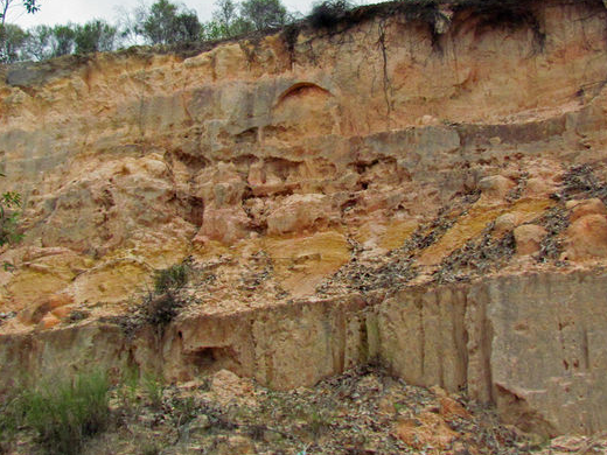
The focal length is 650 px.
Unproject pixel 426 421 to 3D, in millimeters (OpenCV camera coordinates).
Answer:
(1290, 2025, 6871)

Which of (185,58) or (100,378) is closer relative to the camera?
(100,378)

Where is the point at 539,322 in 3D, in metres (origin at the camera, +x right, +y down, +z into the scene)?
(2.56, 1.03, 7.06)

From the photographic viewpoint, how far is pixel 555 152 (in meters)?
9.63

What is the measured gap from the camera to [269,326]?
27.4 feet

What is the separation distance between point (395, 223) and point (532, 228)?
2266 mm

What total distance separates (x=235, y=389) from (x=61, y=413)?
199 cm

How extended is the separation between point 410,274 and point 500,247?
1170 mm

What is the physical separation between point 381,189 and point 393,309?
290 centimetres

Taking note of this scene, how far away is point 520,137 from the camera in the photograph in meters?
9.97

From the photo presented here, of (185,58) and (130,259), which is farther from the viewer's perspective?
(185,58)

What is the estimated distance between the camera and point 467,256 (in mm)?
8219

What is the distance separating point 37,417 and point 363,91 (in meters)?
7.28

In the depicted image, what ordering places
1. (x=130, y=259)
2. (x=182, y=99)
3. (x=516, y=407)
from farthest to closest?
(x=182, y=99), (x=130, y=259), (x=516, y=407)

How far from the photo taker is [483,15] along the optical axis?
11292 millimetres

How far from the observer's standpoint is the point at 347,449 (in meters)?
6.68

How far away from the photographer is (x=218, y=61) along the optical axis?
490 inches

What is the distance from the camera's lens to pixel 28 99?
44.2 feet

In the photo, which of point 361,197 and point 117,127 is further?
point 117,127

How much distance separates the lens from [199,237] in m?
10.8

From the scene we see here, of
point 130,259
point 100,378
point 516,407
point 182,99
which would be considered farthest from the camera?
point 182,99

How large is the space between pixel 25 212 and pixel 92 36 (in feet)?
33.4

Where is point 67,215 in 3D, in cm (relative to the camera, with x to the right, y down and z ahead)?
(-405, -22, 1126)
